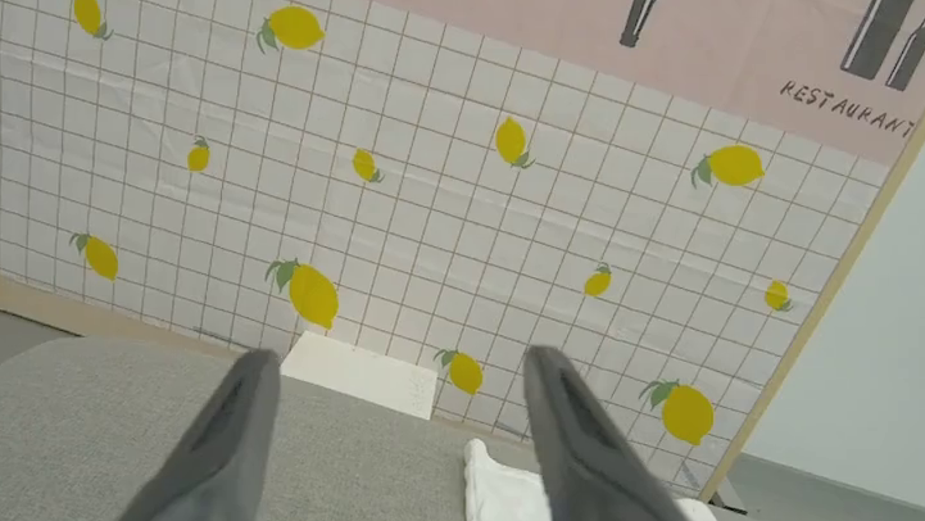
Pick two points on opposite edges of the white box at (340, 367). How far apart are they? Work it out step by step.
Real span ≈ 22.3 cm
Opposite edges: (289, 351), (434, 396)
Span in pixels = √((434 - 289)² + (396 - 351)²) = 152 px
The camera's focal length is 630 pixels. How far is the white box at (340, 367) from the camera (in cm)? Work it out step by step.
Depth = focal length · real span / span in pixels = 630 · 22.3 / 152 = 92.4 cm
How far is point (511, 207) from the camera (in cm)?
87.2
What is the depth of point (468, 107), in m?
0.83
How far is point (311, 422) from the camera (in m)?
0.42
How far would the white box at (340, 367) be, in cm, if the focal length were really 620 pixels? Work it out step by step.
Depth = focal length · real span / span in pixels = 620 · 22.3 / 152 = 91.0 cm
